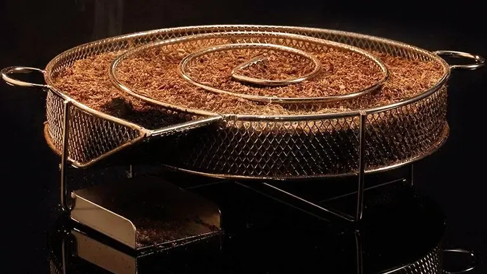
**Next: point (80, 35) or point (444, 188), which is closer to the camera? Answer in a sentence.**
The closer one is point (444, 188).

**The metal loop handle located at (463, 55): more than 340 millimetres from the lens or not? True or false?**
true

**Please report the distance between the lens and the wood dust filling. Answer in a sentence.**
It's 743 millimetres away.

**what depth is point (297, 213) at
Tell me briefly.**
About 708 millimetres.

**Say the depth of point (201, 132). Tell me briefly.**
675 millimetres.

